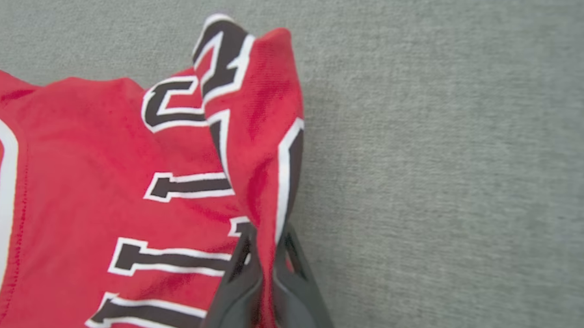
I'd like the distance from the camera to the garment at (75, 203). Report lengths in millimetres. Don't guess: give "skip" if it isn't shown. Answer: approximately 134 mm
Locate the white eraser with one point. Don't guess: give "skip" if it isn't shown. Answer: skip
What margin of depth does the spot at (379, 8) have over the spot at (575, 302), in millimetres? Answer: approximately 51 mm
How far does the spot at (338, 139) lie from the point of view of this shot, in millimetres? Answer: approximately 125 mm
